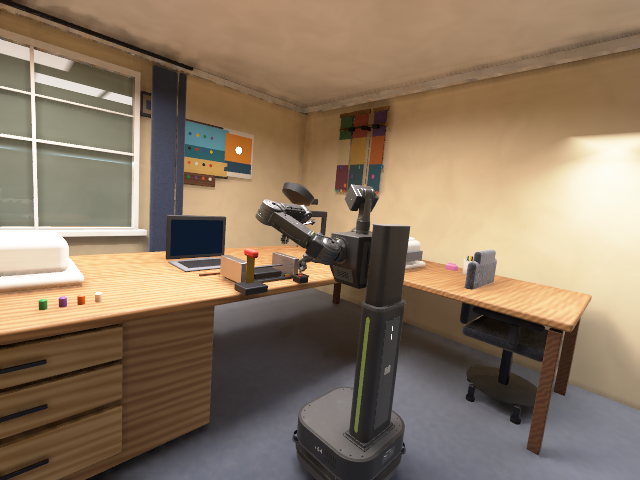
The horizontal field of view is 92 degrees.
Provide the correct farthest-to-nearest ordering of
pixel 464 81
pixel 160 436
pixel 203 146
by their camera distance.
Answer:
pixel 203 146, pixel 464 81, pixel 160 436

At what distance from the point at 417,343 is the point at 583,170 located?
6.619 ft

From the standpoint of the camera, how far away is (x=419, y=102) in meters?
3.41

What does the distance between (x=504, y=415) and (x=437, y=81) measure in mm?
2998

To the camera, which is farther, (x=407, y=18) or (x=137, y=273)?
(x=407, y=18)

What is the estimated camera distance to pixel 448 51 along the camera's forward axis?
2.66 meters

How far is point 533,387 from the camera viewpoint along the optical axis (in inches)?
86.99

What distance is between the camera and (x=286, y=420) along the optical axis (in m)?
1.85

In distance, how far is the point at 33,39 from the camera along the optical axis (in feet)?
8.32

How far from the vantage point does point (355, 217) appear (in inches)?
160.78

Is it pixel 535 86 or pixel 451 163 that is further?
pixel 451 163

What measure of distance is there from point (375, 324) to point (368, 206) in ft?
1.72

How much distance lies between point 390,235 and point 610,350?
2365 mm

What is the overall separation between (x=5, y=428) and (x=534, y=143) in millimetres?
3676

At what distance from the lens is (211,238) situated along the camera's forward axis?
93.50 inches

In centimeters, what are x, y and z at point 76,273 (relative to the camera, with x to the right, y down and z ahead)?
(-119.3, 16.4, 152.5)

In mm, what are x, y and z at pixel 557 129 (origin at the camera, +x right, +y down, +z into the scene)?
(1952, -908, 2558)

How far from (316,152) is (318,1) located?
2.46 meters

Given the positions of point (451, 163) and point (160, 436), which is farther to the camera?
point (451, 163)

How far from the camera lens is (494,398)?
2.08 m

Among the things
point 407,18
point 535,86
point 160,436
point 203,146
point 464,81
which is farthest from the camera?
point 203,146

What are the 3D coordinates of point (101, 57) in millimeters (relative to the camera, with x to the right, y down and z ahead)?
(-2042, -1705, 2908)

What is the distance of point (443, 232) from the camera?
325.6 cm
